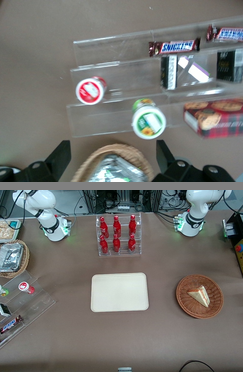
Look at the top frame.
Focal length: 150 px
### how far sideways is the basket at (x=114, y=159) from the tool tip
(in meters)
0.019 left

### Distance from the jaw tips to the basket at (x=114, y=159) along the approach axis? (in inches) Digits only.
10.3

